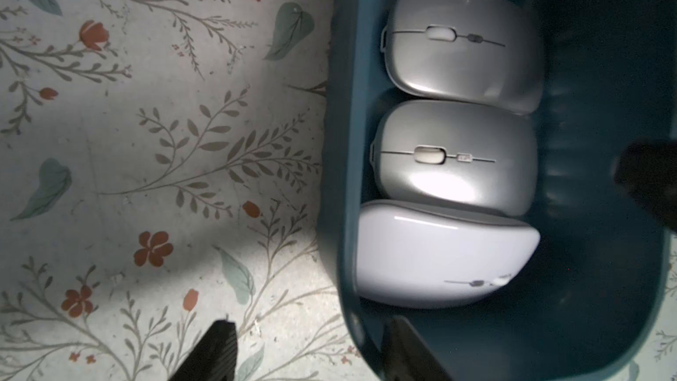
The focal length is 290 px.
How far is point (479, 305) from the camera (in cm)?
16.3
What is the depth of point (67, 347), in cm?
12.8
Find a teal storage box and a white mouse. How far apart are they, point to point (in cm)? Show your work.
Teal storage box: at (552, 334), depth ≈ 14.3 cm
White mouse: at (438, 257), depth ≈ 14.0 cm
Gap across the image ≈ 6.7 cm
Depth gap = 14.3 - 14.0 = 0.3 cm
Straight-line distance = √(gap across the image² + depth gap²) = √(6.7² + 0.3²) = 6.7 cm
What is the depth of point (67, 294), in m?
0.128
